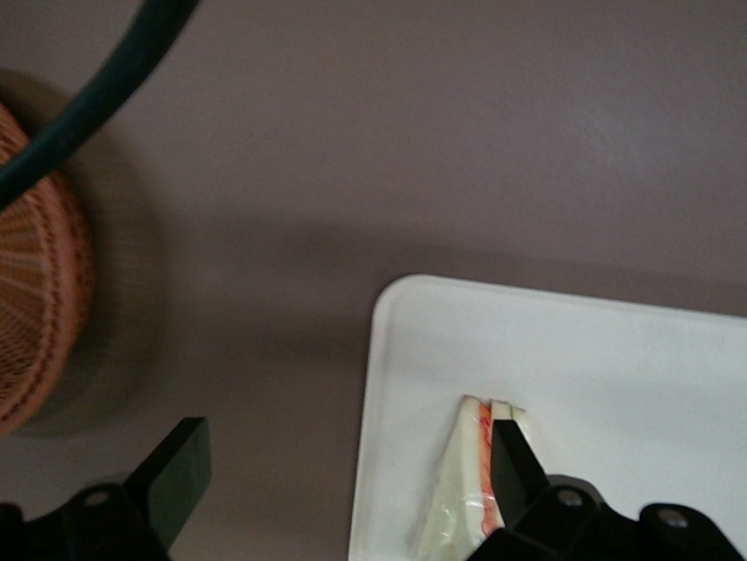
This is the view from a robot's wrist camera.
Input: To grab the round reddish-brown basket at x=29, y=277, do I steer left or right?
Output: From what I can see, left.
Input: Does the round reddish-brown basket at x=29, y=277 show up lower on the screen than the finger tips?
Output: No.
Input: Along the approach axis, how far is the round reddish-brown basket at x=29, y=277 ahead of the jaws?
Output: Close to 0.204 m.
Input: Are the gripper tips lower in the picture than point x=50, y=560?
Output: No.
